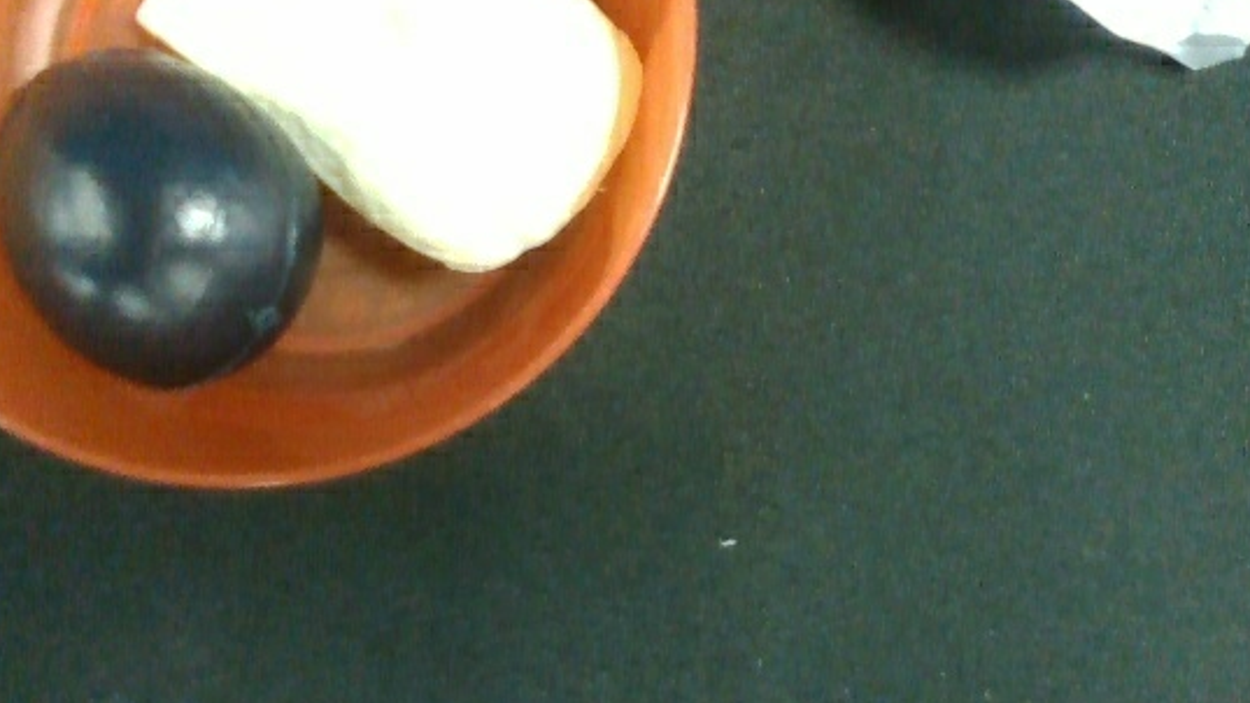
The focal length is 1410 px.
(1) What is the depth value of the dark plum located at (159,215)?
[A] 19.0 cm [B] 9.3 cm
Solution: A
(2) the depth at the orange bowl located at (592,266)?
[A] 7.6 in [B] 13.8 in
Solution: A
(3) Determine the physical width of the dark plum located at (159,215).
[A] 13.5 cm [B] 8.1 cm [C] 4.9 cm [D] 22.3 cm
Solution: C
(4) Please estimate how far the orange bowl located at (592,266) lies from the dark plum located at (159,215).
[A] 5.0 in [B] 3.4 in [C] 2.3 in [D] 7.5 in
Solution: C
